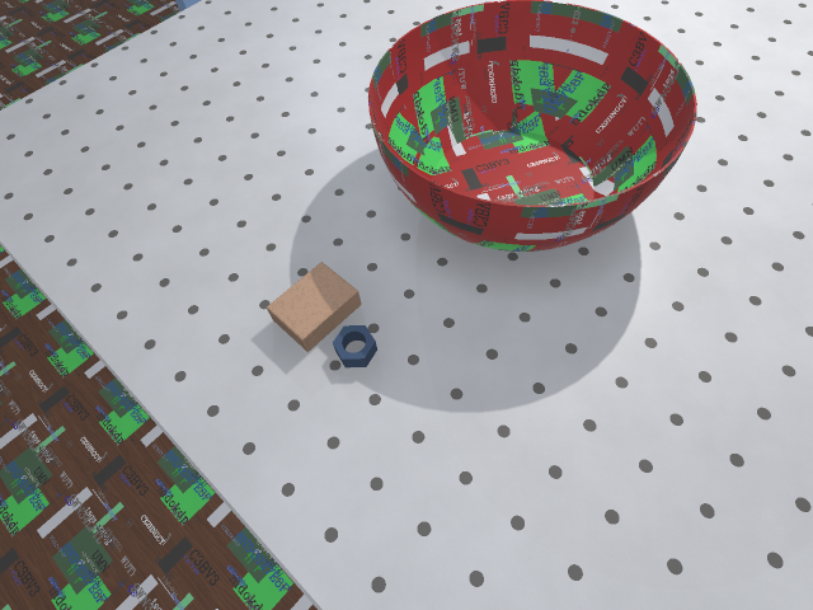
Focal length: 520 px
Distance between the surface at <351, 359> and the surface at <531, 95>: 287 millimeters
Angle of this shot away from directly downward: 32 degrees
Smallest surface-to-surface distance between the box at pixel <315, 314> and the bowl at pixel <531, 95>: 71 millimeters
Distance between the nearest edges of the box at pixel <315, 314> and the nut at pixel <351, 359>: 10 millimeters
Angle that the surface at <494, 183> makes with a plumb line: 90 degrees
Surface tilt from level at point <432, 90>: 65 degrees
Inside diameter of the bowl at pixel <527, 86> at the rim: 216 millimeters
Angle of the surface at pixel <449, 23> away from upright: 2 degrees
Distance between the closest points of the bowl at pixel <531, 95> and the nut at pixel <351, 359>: 87 millimeters
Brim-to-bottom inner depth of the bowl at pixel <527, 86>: 93 millimeters
